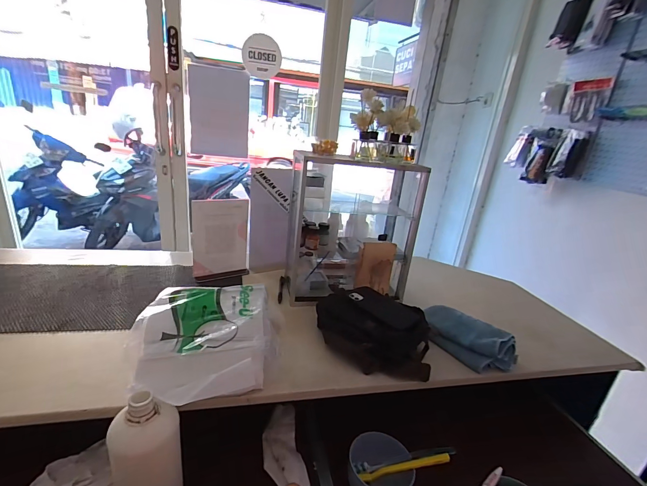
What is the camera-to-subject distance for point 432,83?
1952mm

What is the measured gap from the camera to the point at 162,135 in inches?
60.04

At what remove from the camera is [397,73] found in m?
2.391

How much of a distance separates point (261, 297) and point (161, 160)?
1271 mm

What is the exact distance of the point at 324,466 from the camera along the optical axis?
22.34 inches

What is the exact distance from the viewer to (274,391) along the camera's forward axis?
0.535 meters

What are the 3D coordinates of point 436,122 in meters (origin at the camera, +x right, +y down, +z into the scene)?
(0.816, -0.866, 2.310)

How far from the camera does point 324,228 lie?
85.3 cm

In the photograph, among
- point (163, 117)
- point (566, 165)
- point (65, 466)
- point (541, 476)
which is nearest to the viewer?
point (65, 466)

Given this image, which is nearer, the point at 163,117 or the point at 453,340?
the point at 453,340

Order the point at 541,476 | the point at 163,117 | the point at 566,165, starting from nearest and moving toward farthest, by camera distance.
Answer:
the point at 541,476 → the point at 566,165 → the point at 163,117

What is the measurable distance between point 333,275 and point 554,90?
4.378 feet

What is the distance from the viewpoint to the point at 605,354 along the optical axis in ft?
2.570

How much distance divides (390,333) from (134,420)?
422 millimetres

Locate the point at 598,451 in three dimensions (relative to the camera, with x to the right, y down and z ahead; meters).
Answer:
(0.563, 0.425, 0.655)

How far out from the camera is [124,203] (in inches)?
99.13

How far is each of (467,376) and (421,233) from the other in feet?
6.343

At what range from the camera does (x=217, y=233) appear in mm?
849

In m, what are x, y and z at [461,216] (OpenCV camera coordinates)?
(0.876, -0.172, 2.041)

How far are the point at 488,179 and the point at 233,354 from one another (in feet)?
5.726

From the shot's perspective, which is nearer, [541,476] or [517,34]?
[541,476]

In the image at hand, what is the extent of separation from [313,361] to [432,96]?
6.250 feet

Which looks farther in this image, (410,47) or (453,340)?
(410,47)
